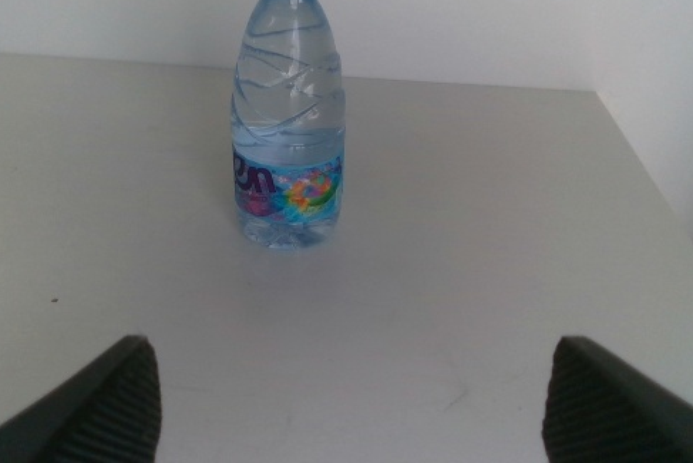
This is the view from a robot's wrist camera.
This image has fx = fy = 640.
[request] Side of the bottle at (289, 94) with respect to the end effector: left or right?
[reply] left
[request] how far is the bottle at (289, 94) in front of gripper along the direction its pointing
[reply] Still 9.3 in.
